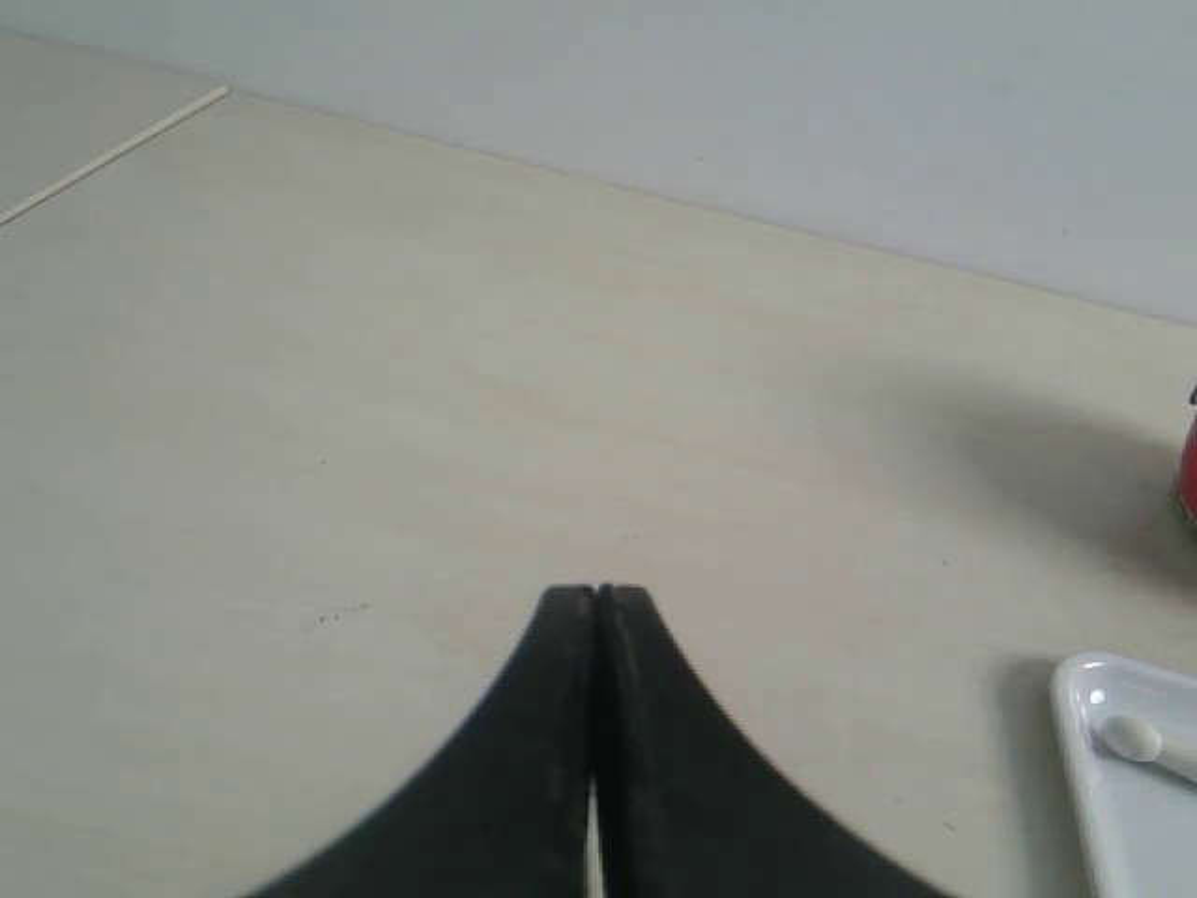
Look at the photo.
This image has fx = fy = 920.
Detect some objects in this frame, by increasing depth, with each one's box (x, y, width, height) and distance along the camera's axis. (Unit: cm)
white plastic tray: [1053, 653, 144, 245], 31.0 cm
white spoon: [1100, 717, 97, 67], 33.8 cm
red can: [1176, 387, 21, 146], 45.0 cm

